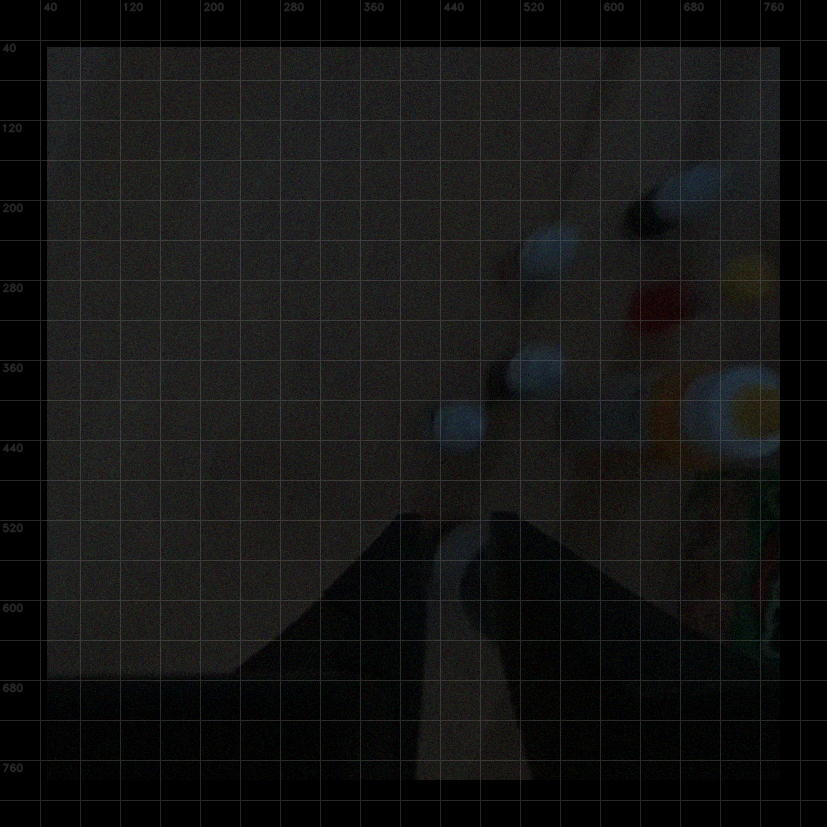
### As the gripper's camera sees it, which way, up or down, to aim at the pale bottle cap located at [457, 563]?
Down.

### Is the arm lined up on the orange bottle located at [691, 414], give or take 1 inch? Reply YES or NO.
NO.

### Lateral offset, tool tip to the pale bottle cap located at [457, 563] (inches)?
Right 0.5 inches.

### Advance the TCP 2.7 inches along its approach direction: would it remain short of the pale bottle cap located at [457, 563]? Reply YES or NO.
YES.

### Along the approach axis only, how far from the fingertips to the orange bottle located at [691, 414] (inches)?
3.4 inches.

